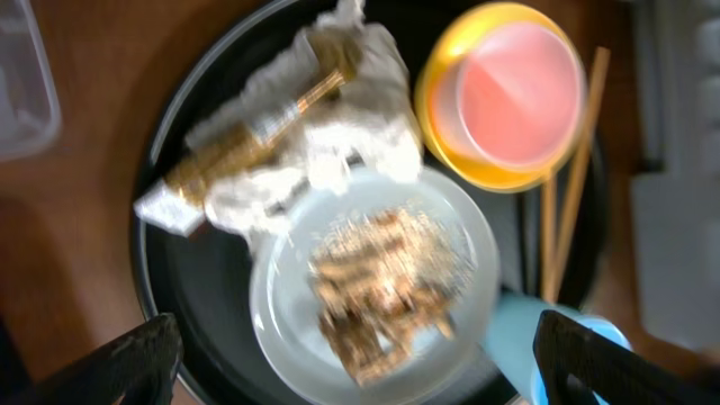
[request] Should the camera pan left to bring the shallow black tray located at x=191, y=270 to the centre of the shot?
[reply] yes
[request] To slip past the shallow black tray located at x=191, y=270 without contact, should the gripper travel along the left or right part of the frame?
[reply] right
